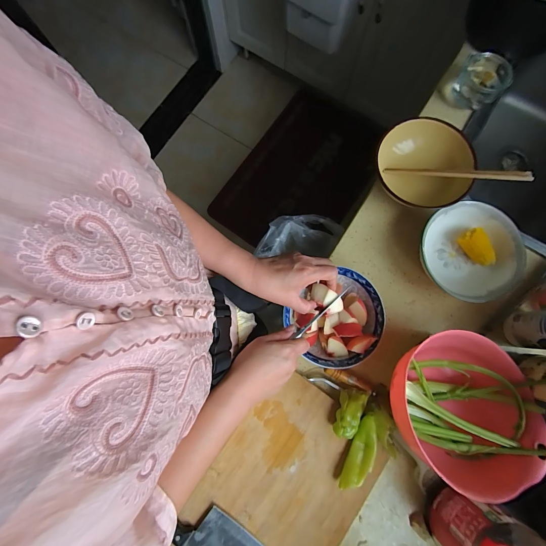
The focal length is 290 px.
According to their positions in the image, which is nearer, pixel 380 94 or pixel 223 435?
pixel 223 435

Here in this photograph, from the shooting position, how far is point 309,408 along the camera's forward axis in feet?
1.64

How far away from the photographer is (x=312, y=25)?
1017 mm

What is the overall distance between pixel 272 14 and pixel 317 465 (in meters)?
1.62

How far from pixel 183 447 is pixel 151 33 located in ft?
6.80

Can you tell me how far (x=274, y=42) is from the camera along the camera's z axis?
1333mm

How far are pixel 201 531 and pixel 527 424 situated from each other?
519mm

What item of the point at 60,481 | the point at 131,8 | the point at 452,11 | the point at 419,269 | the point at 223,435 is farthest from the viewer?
the point at 131,8

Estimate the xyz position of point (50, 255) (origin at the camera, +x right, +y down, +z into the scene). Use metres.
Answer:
(-0.126, -0.010, 0.163)

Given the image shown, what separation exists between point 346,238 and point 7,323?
1.735ft

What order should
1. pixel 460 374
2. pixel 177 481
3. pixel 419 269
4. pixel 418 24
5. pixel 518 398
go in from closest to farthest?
pixel 177 481 < pixel 518 398 < pixel 460 374 < pixel 419 269 < pixel 418 24

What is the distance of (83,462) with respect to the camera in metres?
0.16

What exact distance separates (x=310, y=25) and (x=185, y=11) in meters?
0.81

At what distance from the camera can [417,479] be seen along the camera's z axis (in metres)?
0.47

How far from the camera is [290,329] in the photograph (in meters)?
0.42

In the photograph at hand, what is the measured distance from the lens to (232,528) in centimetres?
45.9

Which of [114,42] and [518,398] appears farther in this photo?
[114,42]

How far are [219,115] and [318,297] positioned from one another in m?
1.42

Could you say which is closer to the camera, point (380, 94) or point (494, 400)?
point (494, 400)

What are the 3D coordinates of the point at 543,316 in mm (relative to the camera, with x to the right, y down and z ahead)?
(433, 70, 459)

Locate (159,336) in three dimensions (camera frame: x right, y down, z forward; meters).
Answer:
(-0.081, 0.046, 0.206)

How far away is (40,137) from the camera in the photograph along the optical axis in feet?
0.56

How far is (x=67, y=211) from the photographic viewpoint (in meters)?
0.18
